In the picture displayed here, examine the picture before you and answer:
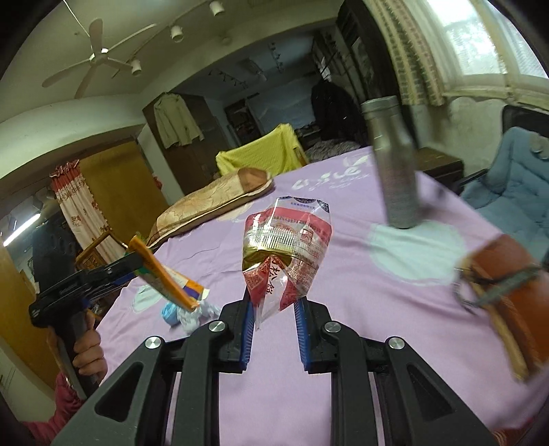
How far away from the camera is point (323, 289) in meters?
0.277

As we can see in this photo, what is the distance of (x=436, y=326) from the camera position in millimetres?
152

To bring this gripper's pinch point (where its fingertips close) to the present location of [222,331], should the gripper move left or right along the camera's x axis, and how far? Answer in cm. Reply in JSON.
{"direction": "left", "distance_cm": 2.2}

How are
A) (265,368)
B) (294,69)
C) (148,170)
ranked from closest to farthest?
(265,368) → (148,170) → (294,69)

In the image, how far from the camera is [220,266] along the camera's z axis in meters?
0.450

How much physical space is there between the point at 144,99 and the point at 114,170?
105.7cm

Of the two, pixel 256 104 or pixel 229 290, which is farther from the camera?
pixel 256 104

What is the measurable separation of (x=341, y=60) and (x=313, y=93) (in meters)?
0.570

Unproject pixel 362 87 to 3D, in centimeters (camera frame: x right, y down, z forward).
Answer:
(88.1, -149.3, 164.0)

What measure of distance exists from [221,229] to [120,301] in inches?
16.01

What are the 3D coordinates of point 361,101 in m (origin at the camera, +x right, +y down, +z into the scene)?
(0.951, -1.473, 1.868)

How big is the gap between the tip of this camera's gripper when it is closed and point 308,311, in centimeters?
4.2

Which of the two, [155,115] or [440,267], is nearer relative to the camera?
[440,267]

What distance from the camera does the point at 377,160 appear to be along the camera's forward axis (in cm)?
28.5

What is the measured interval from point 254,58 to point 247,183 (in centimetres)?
349.8

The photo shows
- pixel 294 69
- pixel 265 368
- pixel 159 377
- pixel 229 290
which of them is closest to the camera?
pixel 159 377

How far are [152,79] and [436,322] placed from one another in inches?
125.47

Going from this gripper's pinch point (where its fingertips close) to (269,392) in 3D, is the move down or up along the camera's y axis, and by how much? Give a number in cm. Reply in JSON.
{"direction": "down", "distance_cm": 12.7}

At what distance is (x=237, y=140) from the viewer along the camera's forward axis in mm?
4897

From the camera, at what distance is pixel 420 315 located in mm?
173

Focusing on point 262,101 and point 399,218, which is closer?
point 399,218

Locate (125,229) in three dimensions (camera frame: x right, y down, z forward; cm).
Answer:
(-159.9, -4.6, 182.7)

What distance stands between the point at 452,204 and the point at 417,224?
0.091m

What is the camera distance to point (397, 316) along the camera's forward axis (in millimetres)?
189

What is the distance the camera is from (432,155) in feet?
3.664

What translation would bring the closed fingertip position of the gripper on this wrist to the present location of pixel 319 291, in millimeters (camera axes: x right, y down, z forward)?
(59, 41, 147)

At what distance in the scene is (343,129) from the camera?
219.0cm
